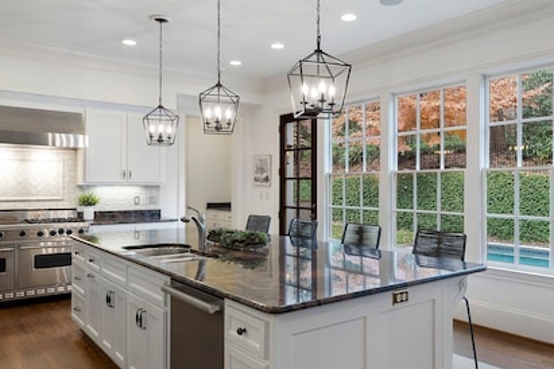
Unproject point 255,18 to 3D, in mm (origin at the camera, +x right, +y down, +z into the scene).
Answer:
(-195, -1591, 4757)

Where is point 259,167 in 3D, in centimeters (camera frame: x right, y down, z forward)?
(-26, -25, 759)

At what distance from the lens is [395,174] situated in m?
5.42

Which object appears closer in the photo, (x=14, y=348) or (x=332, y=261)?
(x=332, y=261)

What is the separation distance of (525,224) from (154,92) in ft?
16.0

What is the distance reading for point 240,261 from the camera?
2.86 meters

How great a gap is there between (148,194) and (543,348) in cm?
525

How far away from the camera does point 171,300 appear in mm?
2512

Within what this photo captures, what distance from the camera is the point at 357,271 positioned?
2.44 metres

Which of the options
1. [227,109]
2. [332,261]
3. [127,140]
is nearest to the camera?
[332,261]

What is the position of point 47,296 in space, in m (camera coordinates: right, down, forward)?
(-2.73, 1.36, 5.86)

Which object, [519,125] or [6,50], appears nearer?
[519,125]

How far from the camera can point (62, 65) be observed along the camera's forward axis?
238 inches

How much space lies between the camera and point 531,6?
161 inches

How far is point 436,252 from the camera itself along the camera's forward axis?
10.7 ft

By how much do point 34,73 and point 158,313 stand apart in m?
4.36

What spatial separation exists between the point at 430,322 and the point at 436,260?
604 millimetres

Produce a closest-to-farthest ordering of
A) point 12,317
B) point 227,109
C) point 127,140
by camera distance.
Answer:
point 227,109
point 12,317
point 127,140

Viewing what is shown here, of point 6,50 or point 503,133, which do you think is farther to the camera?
point 6,50

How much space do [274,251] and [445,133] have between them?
2623 millimetres

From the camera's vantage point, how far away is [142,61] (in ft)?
20.8

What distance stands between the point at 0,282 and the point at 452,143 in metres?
5.08

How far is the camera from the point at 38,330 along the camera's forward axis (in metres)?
4.59
